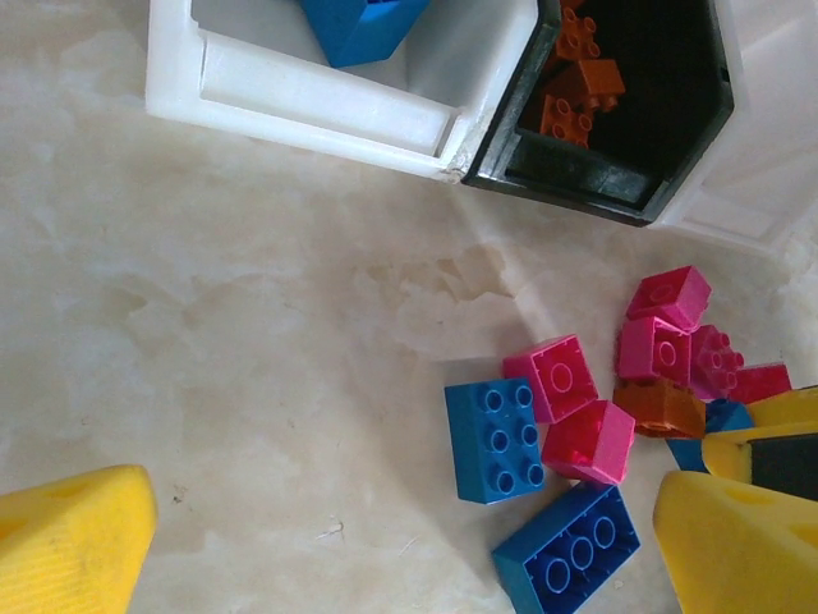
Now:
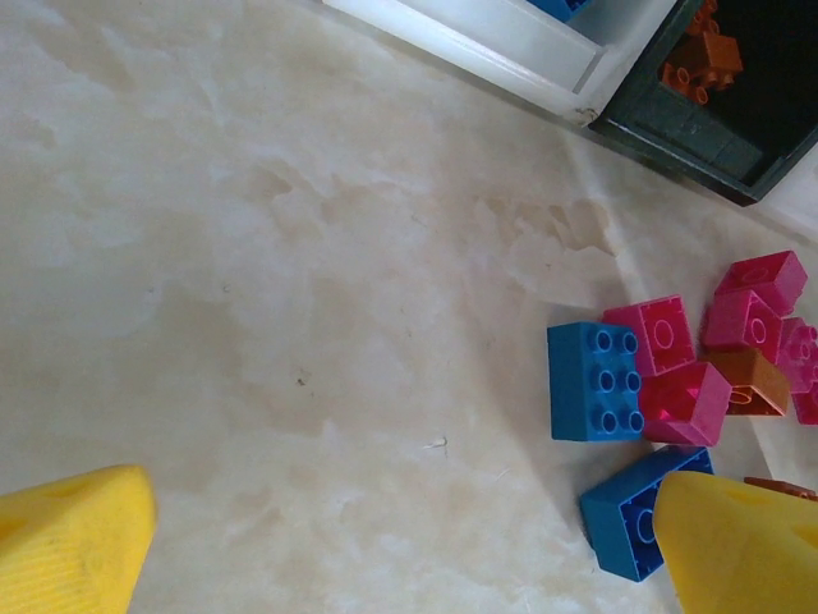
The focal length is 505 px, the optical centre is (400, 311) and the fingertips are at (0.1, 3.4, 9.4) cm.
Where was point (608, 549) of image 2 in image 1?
[522, 602]
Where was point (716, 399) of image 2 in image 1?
[618, 438]
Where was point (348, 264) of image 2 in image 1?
[217, 367]
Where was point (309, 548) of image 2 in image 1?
out of view
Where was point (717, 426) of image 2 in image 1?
[621, 465]
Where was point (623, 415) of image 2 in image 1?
[522, 468]
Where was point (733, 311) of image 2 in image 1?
[639, 336]
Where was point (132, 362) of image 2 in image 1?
out of view
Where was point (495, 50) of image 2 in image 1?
[344, 132]
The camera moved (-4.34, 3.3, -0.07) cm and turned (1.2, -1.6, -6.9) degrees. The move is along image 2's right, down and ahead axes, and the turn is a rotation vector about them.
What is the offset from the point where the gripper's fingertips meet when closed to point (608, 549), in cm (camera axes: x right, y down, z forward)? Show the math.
Same point in image 1: (522, 602)
Lens distortion: small
With the camera's turn undone = (522, 602) rotated by (-1.2, 1.6, 6.9) degrees = (501, 632)
Disparity in x = 501 - 608 = -107 px
Pixels from centre = 501 - 400 = 101 px
Depth = (focal length * move right - pixels from centre * move ahead) / disparity = (505 * (-4.34) - 101 * (-0.07)) / (-107) = (-2191.7 - (-7.07)) / (-107) = -2184.63 / (-107) = 20.4 cm
Right of the camera = (x - centre x) * depth / focal length = (608 - 400) * 20.4 / 505 = 8.4 cm
Down from the camera = (y - centre y) * depth / focal length = (549 - 311) * 20.4 / 505 = 9.6 cm
From the fingertips = (right, down, depth) - fingertips = (8.4, 9.6, 20.4) - (0.1, 3.4, 9.4) = (8.3, 6.2, 11.0) cm
Between the fingers? no
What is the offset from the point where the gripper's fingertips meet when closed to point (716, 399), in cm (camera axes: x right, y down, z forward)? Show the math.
Same point in image 1: (618, 438)
Lens distortion: small
With the camera's turn undone = (618, 438) rotated by (-1.2, 1.6, 6.9) degrees = (618, 478)
Disparity in x = 618 - 716 = -98 px
Pixels from centre = 618 - 400 = 218 px
Depth = (focal length * move right - pixels from centre * move ahead) / disparity = (505 * (-4.34) - 218 * (-0.07)) / (-98) = (-2191.7 - (-15.26)) / (-98) = -2176.44 / (-98) = 22.2 cm
Right of the camera: about 14.1 cm
Down from the camera: about 3.9 cm
From the fingertips = (right, down, depth) - fingertips = (14.1, 3.9, 22.2) - (0.1, 3.4, 9.4) = (14.0, 0.5, 12.8) cm
Between the fingers? no
